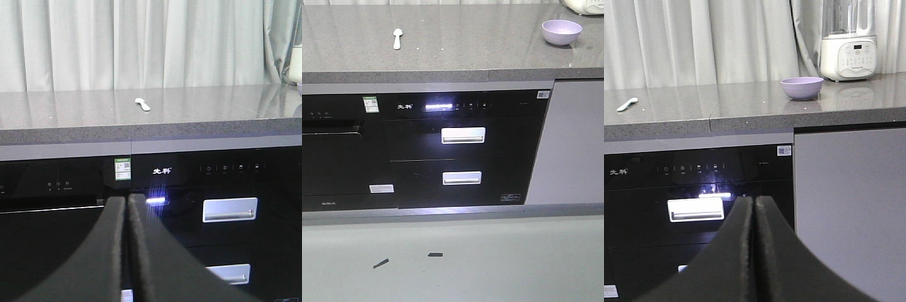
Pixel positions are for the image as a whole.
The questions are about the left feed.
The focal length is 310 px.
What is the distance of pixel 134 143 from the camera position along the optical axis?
85.3 cm

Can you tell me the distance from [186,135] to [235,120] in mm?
135

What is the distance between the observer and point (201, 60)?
1.445m

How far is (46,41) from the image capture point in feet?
4.296

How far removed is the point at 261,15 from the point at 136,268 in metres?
1.531

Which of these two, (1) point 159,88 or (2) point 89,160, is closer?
(2) point 89,160

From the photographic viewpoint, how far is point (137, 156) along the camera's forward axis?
0.871 m

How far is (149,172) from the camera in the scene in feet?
2.934

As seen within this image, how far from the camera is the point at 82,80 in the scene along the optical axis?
1392 mm

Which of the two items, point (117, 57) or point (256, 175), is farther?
point (117, 57)

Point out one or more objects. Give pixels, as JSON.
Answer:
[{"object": "spoon", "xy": [142, 104]}]

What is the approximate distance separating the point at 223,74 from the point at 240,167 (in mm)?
681

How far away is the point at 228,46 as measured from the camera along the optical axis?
1444 millimetres

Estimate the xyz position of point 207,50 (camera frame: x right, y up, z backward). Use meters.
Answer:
(0.255, 0.452, -1.432)

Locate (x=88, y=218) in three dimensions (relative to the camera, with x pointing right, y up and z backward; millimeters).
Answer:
(-176, -192, -892)

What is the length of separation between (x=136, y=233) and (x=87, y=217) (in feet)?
2.728

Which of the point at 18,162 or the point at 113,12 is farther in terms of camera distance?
the point at 113,12

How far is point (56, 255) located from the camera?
92.8cm
